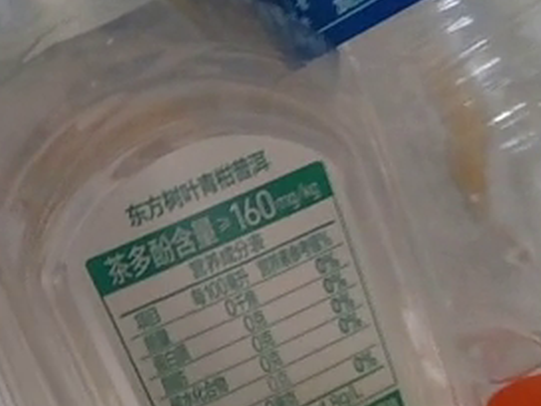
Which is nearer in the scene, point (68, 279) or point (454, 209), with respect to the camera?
point (68, 279)

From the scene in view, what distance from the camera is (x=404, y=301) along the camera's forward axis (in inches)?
3.73

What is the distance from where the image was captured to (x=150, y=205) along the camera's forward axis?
83 millimetres

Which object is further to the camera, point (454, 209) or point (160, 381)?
point (454, 209)

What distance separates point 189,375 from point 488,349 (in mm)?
52

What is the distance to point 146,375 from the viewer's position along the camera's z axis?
0.083 metres

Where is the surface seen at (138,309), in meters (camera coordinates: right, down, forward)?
(-0.014, 0.011, 0.083)

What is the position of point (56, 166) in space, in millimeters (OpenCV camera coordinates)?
(-24, -4, 87)

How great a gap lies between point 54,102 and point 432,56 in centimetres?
4.8

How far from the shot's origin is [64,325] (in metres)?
0.084

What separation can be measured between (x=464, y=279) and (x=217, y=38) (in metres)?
0.048

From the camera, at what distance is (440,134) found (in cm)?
11.0

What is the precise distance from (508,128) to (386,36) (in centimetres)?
2.0

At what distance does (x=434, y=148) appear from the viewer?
0.111m

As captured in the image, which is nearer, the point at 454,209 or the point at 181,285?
the point at 181,285

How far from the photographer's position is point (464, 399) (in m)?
0.099

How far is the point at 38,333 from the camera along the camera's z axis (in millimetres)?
85

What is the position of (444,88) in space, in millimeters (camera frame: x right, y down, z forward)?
(22, -15, 107)

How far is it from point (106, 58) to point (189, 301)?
0.033m

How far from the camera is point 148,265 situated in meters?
0.083
